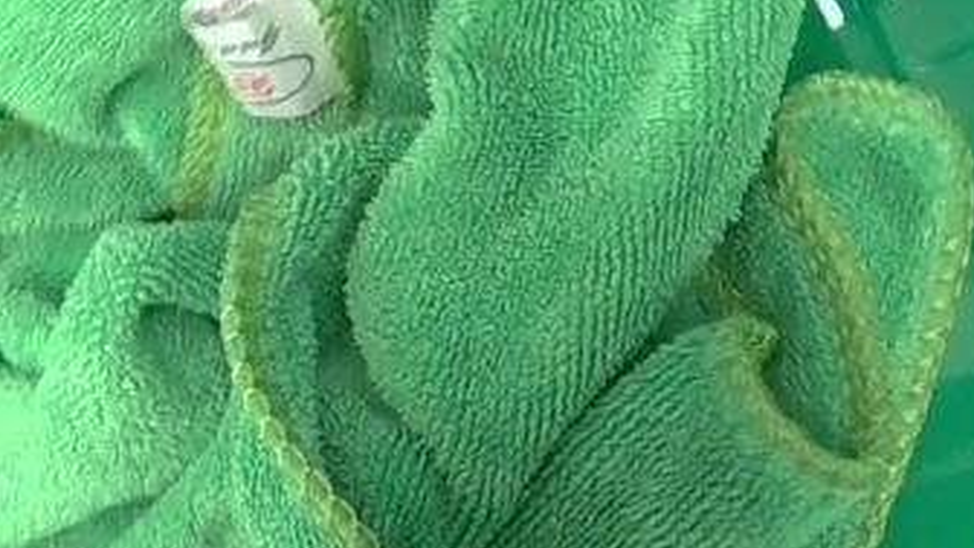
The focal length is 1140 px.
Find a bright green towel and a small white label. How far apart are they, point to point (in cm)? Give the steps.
Bright green towel: pixel (514, 317), depth ≈ 11.9 cm
Small white label: pixel (256, 27), depth ≈ 12.1 cm
Difference in the image plane ≈ 4.2 cm
Depth difference = 12.1 - 11.9 = 0.2 cm
Straight-line distance = sqrt(difference in the image plane^2 + depth difference^2) = sqrt(4.2^2 + 0.2^2) = 4.2 cm
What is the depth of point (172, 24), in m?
0.126
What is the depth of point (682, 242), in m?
0.119
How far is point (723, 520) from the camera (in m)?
0.121
